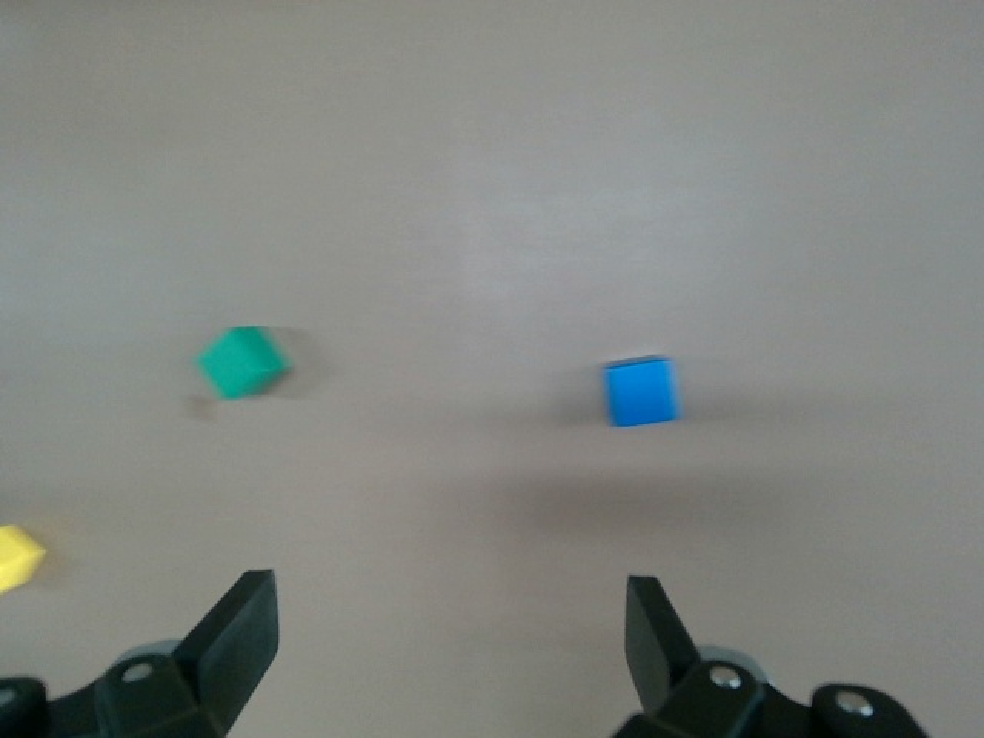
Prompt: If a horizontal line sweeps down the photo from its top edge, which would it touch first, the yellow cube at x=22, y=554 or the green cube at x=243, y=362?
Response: The green cube

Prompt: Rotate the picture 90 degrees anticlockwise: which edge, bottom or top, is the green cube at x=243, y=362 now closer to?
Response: Bottom

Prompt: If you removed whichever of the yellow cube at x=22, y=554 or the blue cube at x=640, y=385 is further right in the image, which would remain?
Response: The yellow cube

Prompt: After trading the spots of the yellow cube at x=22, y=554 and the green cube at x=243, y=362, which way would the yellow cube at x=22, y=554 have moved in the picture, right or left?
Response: Right

